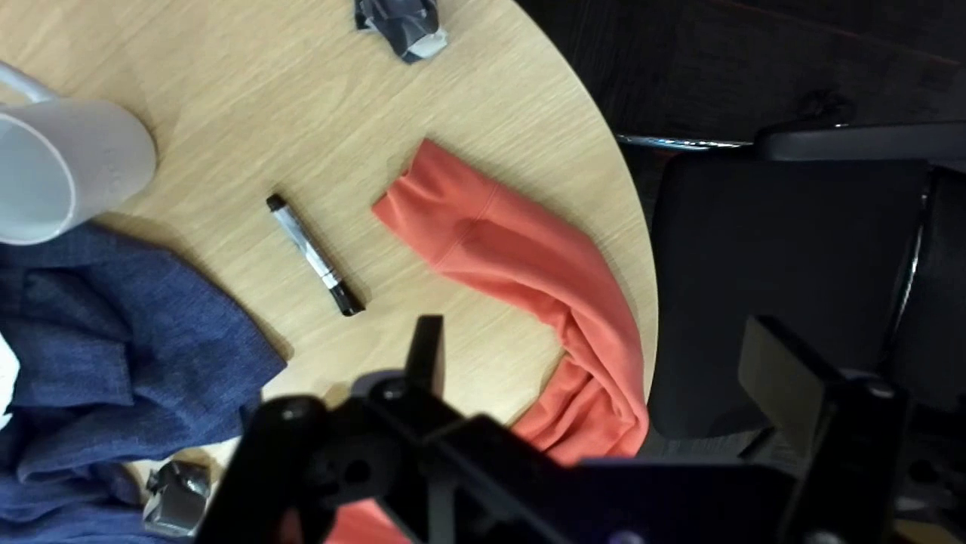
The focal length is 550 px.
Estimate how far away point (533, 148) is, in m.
0.50
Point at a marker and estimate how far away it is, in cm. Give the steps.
Position in the image: (350, 307)
Endpoints: (269, 198), (356, 314)
Span in the image = √((356 − 269)² + (314 − 198)²) = 145 px
True span ≈ 13.3 cm
Depth = focal length × true span / span in the image = 550 × 13.3 / 145 = 50.4 cm
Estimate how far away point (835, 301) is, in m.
0.89
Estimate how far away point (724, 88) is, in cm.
122.8
